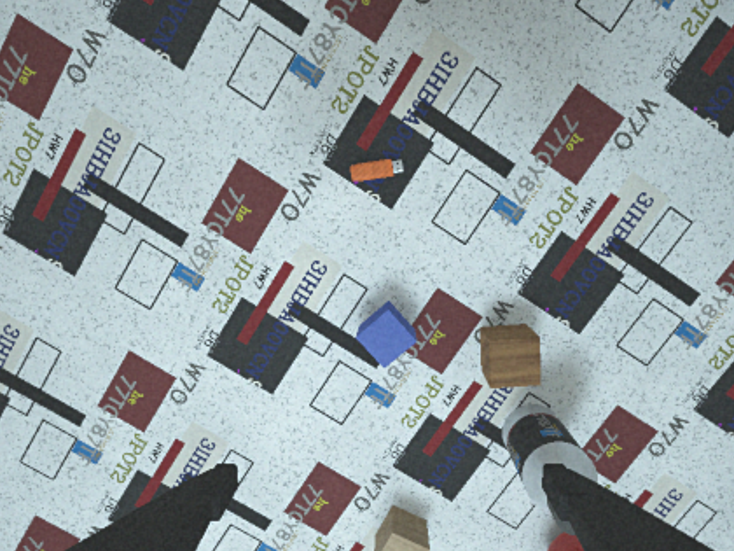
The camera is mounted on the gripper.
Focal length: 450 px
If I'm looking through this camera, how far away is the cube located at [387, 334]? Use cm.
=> I'd estimate 30.3 cm.
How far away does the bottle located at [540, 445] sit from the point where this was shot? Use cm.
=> It's 28.3 cm away.
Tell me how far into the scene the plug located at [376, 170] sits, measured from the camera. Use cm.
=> About 30.9 cm.
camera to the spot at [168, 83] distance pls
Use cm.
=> 31.6 cm, roughly.
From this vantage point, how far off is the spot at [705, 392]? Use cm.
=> 32.5 cm from the camera.
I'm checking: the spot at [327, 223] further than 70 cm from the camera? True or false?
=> false
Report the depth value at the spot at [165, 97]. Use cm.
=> About 31.8 cm from the camera.
